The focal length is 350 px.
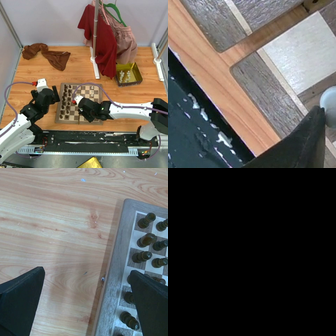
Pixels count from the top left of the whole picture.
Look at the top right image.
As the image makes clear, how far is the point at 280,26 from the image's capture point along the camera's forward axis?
0.16m

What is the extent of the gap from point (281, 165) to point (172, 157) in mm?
156

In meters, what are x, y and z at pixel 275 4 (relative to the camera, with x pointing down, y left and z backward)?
(-0.035, -0.011, -0.154)

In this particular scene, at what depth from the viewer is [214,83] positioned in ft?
0.67

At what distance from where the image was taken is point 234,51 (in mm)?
188

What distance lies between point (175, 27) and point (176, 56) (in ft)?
0.05

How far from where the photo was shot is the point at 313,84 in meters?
0.16

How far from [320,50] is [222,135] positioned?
9.0cm

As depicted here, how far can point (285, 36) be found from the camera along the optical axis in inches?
6.13

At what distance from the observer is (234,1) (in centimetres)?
15.9

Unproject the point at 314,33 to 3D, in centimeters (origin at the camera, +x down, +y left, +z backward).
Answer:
(-2.2, -2.7, -15.1)

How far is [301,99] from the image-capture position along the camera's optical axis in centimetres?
16.4

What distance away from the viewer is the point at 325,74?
0.16 meters

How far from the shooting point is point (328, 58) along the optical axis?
0.502 ft

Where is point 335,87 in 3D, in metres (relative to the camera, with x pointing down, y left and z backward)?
(0.002, -0.038, -0.156)
